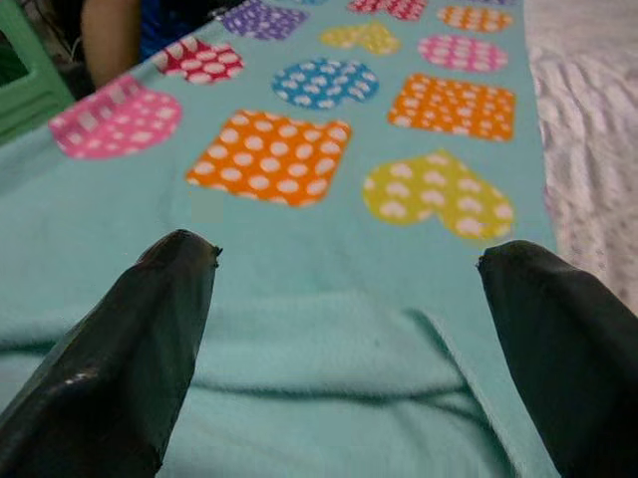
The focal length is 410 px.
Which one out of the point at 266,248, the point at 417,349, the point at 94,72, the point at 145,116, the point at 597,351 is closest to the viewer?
the point at 597,351

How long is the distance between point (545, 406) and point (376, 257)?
0.737 feet

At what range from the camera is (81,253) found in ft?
0.97

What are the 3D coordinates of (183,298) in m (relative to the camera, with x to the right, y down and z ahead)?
(-0.026, 0.012, 0.078)

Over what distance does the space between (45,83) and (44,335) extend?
0.88 metres

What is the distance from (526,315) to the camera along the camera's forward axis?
8.1cm

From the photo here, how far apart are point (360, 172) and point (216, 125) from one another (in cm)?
16.7

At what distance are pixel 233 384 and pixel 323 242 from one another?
12.8 centimetres

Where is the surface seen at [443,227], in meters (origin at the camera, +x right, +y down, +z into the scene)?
(0.100, -0.008, 0.326)

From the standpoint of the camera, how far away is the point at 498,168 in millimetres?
387

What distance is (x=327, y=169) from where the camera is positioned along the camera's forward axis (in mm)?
378

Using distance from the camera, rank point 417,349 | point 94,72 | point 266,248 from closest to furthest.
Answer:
1. point 417,349
2. point 266,248
3. point 94,72

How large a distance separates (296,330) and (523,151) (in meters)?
0.31

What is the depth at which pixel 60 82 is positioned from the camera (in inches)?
35.41

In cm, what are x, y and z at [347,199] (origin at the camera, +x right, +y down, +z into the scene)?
(2.4, -3.2, 34.8)

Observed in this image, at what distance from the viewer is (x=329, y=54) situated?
572 millimetres

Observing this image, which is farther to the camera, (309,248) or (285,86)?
(285,86)

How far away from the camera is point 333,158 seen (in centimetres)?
39.0

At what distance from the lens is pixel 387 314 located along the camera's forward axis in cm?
25.3

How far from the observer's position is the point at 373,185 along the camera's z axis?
363 millimetres

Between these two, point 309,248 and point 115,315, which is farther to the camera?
point 309,248

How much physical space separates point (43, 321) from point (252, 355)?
116mm

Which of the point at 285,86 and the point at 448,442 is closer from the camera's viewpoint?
the point at 448,442
